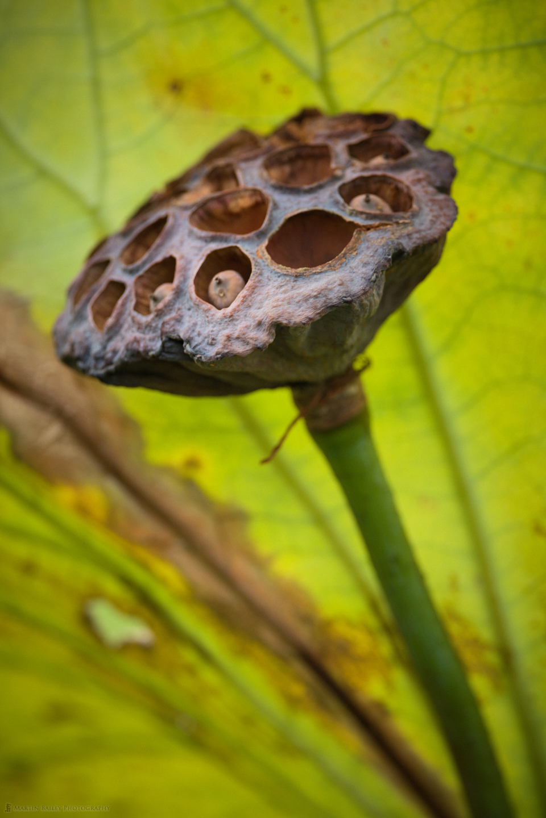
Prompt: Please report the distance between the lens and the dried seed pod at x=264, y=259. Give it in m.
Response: 0.189 m

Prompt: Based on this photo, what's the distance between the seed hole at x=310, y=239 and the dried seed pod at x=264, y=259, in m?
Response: 0.015 m

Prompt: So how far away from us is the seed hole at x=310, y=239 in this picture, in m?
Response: 0.199 m

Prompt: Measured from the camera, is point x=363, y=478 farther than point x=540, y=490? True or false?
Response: false

